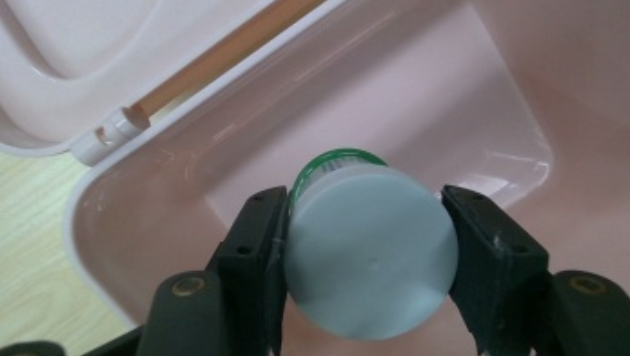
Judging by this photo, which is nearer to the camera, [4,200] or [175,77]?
[175,77]

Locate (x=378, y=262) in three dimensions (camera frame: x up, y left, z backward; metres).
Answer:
(-0.019, -0.014, -0.088)

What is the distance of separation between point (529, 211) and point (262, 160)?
174mm

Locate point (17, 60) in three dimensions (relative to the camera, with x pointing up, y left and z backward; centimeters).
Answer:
(4.0, 10.1, -13.8)

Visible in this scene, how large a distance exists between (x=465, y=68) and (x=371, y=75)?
60 mm

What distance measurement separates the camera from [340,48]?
9.35 inches

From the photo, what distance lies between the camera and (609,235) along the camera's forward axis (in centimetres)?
18.7

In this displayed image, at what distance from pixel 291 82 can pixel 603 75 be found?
0.16 m

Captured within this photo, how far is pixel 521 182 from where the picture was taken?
0.849 ft

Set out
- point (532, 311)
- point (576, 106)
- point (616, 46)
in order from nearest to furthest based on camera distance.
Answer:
point (532, 311)
point (616, 46)
point (576, 106)

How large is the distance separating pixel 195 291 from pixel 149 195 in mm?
138

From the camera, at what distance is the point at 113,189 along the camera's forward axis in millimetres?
145

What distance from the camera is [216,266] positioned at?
0.07 metres

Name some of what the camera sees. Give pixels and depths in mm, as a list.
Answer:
- small round container (365, 242): 87 mm

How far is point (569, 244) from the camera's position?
0.20 m

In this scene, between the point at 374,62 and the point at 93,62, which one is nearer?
the point at 93,62

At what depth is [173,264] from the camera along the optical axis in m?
0.18

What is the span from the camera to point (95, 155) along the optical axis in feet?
0.39
